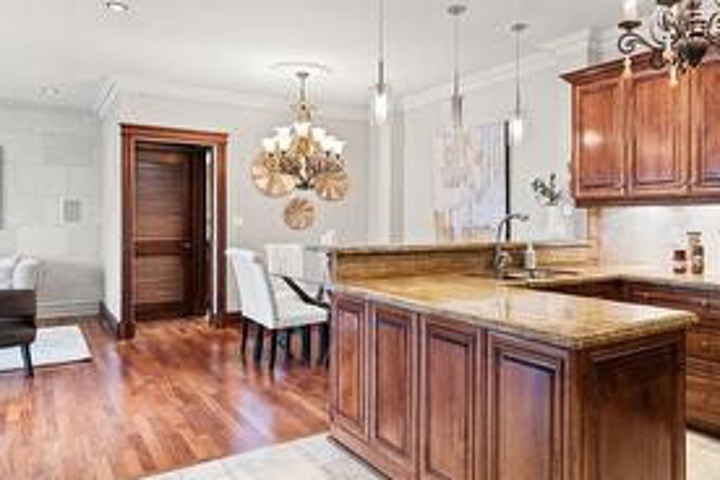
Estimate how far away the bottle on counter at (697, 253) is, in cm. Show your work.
Endpoints: (695, 231), (696, 276)
Physical size ≈ 29.9 cm
Size in the image = √((696 − 695)² + (276 − 231)²) = 45 px
Focal length ≈ 570 px
Distance from the camera = focal length × physical size ÷ size in the image = 570 × 29.9 ÷ 45 = 378.7 cm
